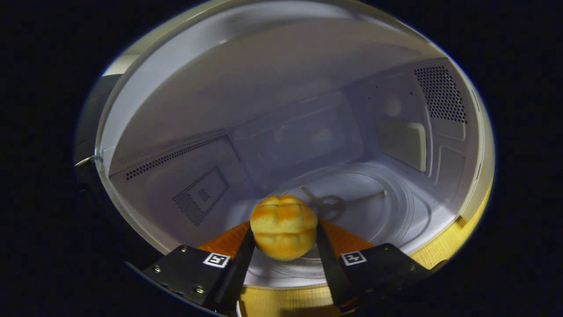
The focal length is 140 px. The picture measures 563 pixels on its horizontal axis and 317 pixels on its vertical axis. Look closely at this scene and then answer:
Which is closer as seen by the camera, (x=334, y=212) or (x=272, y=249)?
(x=272, y=249)

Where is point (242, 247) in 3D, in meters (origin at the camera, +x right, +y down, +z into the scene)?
(-0.033, 0.074, 0.090)

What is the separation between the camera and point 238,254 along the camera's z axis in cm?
8.0

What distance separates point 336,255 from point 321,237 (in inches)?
1.47

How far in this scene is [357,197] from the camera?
17.4cm

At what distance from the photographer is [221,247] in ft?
0.28

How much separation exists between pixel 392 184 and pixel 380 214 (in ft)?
0.19

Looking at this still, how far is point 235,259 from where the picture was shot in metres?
0.07

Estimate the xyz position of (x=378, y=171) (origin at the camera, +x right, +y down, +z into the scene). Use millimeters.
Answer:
(149, 13, 194)

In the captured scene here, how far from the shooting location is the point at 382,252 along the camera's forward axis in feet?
0.20

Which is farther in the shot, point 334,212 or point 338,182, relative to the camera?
point 338,182

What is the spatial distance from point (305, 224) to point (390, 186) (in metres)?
0.14

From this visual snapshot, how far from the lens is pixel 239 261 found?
0.07 meters

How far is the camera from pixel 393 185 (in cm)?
15.5

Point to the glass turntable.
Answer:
(387, 211)

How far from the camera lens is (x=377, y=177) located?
0.18 m

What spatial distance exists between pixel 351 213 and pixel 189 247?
176 mm

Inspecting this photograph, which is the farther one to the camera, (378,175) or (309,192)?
(309,192)
